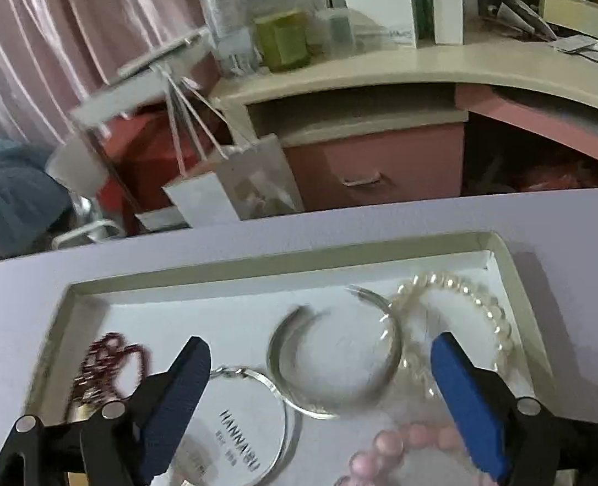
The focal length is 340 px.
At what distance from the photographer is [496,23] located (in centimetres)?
48.3

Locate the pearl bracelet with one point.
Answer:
[454,327]

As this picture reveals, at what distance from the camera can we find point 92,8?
60.2cm

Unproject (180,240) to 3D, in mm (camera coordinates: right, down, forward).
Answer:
(-95, -2, 260)

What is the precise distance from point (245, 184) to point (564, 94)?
1.631ft

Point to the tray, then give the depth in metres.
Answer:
(222, 278), 0.202 metres

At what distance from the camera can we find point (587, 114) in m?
0.34

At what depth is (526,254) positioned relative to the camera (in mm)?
170

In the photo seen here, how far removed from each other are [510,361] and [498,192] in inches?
29.13

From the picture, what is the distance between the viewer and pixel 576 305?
0.14 meters

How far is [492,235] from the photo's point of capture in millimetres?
156

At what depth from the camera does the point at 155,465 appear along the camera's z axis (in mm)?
65

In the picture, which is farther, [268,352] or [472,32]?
[472,32]

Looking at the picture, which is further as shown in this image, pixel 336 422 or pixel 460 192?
pixel 460 192

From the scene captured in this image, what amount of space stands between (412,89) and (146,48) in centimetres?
68.9

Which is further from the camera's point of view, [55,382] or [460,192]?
[460,192]

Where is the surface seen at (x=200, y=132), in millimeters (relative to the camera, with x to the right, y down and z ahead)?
(-159, -176, 510)

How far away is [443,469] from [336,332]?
88 millimetres

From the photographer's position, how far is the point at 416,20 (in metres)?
0.44
